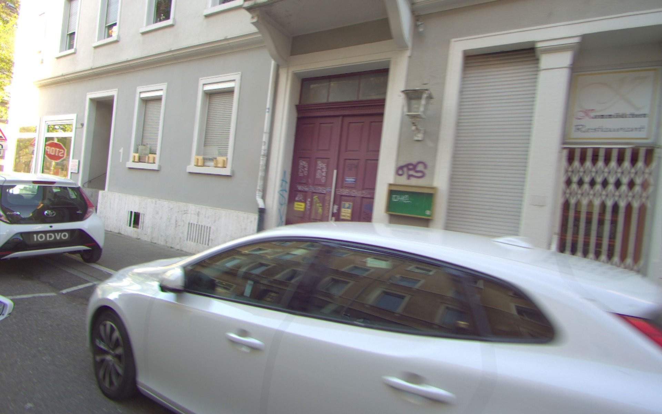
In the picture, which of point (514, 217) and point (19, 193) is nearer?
point (514, 217)

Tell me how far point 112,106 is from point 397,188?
10.7 metres

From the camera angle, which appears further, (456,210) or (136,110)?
(136,110)

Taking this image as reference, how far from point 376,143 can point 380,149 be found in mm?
147

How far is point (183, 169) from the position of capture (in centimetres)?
810

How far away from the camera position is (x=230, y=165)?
7301 millimetres

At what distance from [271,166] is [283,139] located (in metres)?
0.55

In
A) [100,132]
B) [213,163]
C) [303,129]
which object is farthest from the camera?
[100,132]

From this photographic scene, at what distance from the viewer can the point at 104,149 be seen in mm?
11182

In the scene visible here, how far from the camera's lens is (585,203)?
432 cm

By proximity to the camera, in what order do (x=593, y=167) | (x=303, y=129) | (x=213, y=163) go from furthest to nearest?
(x=213, y=163) → (x=303, y=129) → (x=593, y=167)

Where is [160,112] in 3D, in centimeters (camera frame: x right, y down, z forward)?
(-435, -253, 863)

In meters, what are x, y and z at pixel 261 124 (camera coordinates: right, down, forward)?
(-1.42, -1.79, 6.86)

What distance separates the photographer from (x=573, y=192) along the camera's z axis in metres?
5.16

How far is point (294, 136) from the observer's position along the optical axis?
6745 mm

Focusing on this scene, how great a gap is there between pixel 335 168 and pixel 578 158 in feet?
12.5

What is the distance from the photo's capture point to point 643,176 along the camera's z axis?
4.01 m

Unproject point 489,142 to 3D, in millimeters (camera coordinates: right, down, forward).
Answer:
(2236, -1009, 4848)

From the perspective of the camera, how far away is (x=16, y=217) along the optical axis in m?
4.97

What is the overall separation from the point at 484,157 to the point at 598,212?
190 cm

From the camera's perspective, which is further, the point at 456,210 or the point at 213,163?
the point at 213,163

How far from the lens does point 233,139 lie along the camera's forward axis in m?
7.26

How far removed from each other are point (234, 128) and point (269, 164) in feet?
4.34
